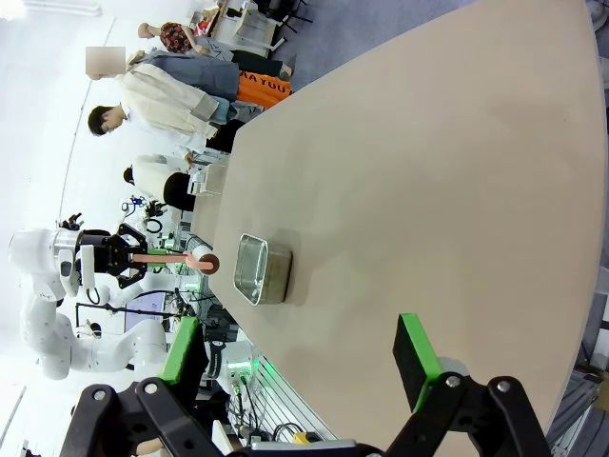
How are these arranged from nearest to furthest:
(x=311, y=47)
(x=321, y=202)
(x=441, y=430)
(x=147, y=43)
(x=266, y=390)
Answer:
(x=441, y=430), (x=321, y=202), (x=266, y=390), (x=311, y=47), (x=147, y=43)

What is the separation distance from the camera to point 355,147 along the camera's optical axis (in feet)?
1.713

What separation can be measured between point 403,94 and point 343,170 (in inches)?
6.20

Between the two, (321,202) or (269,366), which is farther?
(269,366)

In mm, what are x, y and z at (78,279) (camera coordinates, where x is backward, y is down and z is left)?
(-554, 84, 434)

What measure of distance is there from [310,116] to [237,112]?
1482mm

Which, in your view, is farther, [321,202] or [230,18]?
[230,18]

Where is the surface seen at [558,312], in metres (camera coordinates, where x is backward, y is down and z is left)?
(-0.221, 0.063, -0.203)

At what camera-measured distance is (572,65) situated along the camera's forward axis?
8.62 inches

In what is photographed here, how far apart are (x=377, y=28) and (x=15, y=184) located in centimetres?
529.9

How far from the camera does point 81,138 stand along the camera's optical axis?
427.2 centimetres

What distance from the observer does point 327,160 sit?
58.9cm

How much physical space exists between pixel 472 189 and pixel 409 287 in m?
0.130

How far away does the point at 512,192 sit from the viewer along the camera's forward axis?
0.278 metres

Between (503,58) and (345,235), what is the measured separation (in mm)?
326

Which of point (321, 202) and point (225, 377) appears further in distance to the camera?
point (225, 377)

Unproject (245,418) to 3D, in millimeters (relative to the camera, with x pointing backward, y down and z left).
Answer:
(-1079, 642, 211)

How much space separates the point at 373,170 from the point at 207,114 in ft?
5.086

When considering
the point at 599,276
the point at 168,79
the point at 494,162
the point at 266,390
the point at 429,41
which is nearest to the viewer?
the point at 599,276

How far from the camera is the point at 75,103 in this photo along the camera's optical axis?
4.124 meters

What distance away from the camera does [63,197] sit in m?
4.284

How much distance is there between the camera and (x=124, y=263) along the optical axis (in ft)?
1.977

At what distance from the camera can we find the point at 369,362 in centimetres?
41.5
